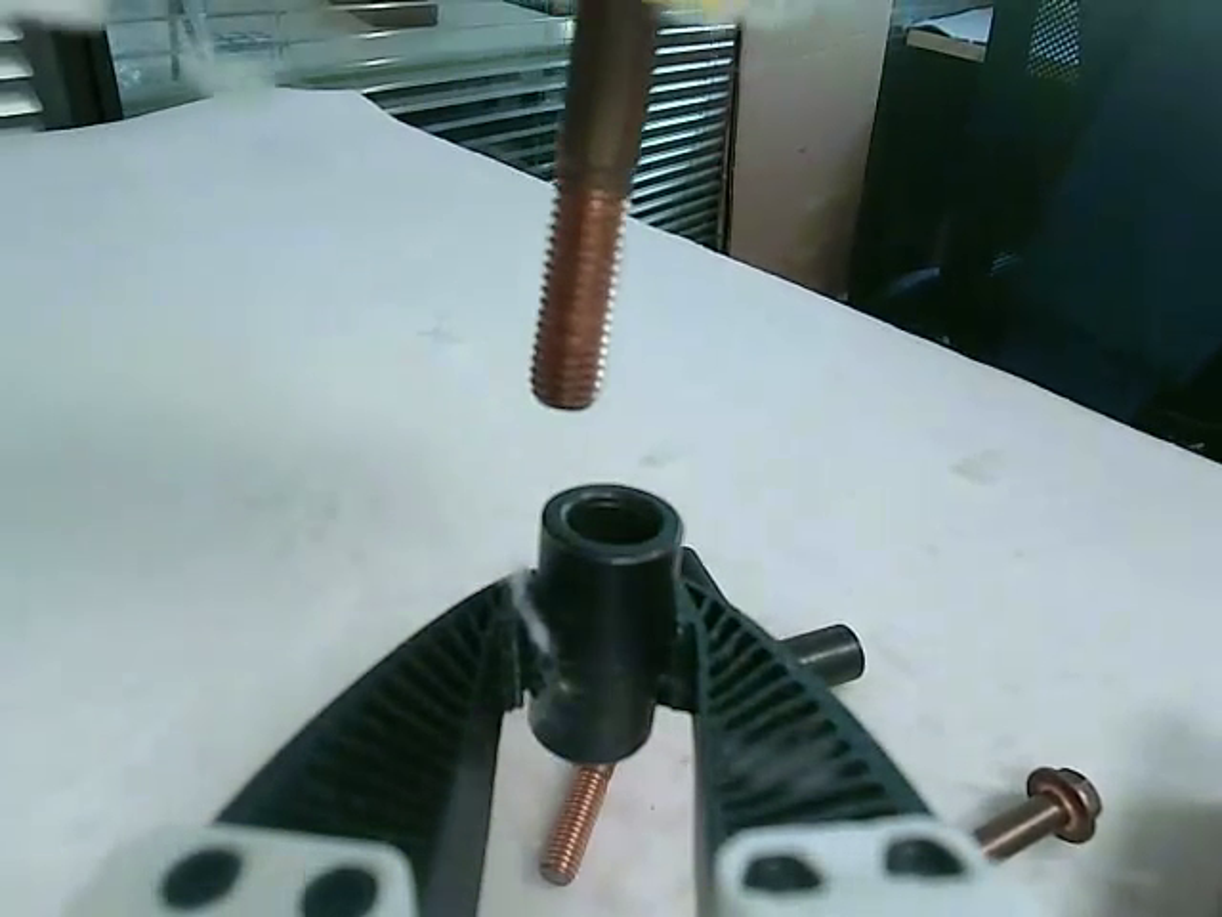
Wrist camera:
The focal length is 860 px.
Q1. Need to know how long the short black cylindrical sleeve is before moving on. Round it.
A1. About 4 centimetres, I think.

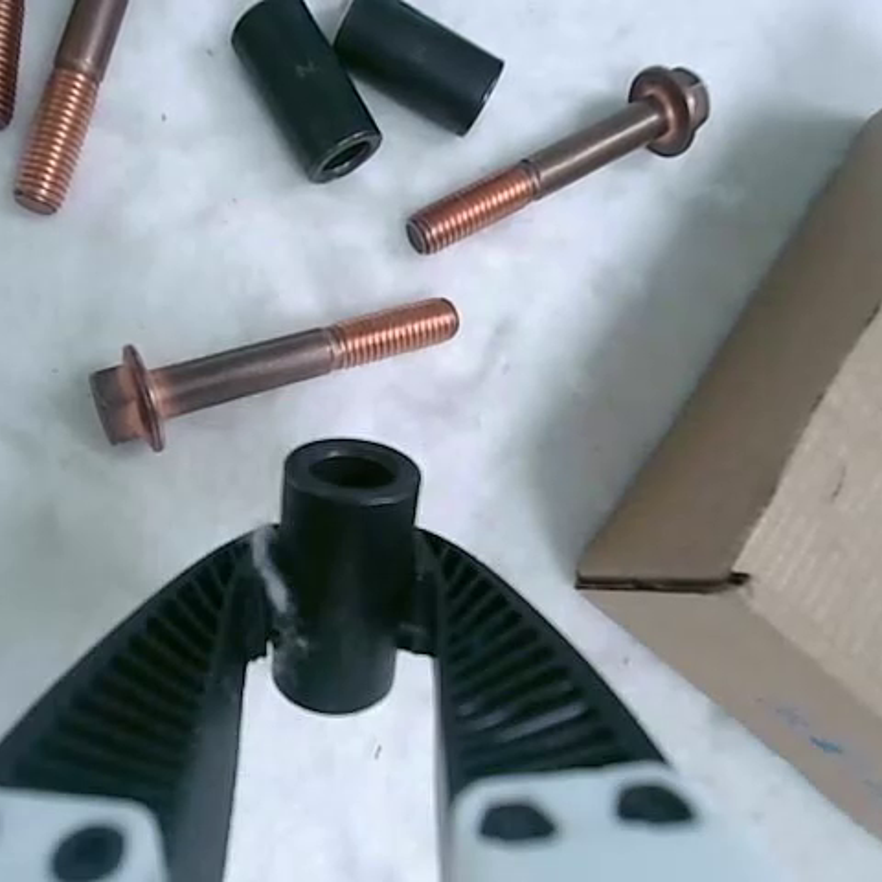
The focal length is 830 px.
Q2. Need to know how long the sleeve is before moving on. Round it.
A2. About 4 centimetres, I think.

